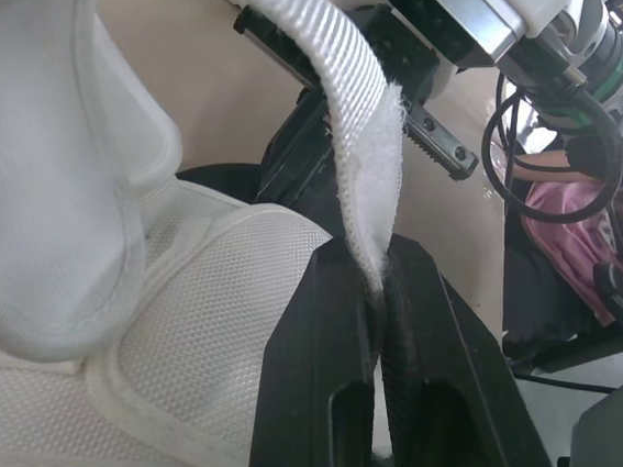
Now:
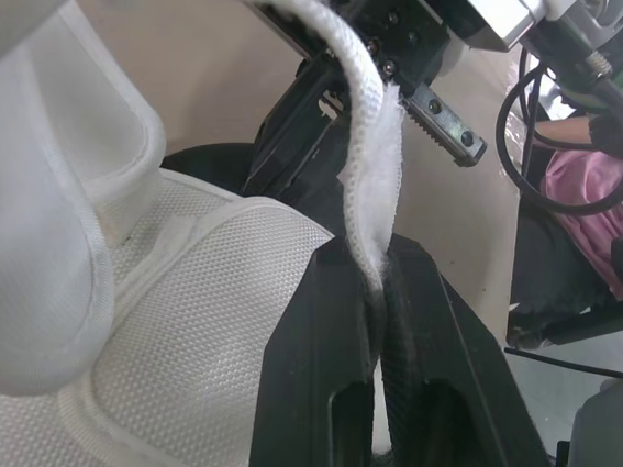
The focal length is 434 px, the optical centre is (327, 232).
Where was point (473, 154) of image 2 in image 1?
[466, 167]
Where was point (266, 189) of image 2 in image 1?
[276, 201]
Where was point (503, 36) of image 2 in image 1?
[490, 52]
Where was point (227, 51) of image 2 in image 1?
[232, 82]
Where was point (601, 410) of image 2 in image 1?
[598, 418]
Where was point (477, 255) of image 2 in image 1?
[469, 272]
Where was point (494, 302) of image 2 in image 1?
[489, 317]
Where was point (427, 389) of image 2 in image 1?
on the gripper
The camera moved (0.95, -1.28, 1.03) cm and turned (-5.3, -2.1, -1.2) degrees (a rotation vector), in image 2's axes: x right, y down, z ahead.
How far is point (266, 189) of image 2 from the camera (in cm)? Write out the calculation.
In image 1: (276, 201)
Lens distortion: small
With the camera's turn undone = (276, 201) rotated by (5.3, 2.1, 1.2) degrees = (293, 160)
Parallax in y = 160 - 189 = -29 px
Pixels from centre = 160 - 232 = -72 px
Depth = (focal length * move down - pixels from centre * move ahead) / parallax = (434 * (-1.28) - (-72) * 1.03) / (-29) = (-555.52 - (-74.16)) / (-29) = -481.36 / (-29) = 16.6 cm
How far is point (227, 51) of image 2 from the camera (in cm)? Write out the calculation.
In image 1: (232, 82)
Lens distortion: small
With the camera's turn undone = (232, 82) rotated by (5.3, 2.1, 1.2) degrees = (249, 35)
Parallax in x = 249 - 227 = 22 px
Pixels from centre = 249 - 327 = -78 px
Depth = (focal length * move right - pixels from centre * move ahead) / parallax = (434 * 0.95 - (-78) * 1.03) / 22 = (412.3 - (-80.34)) / 22 = 492.64 / 22 = 22.4 cm
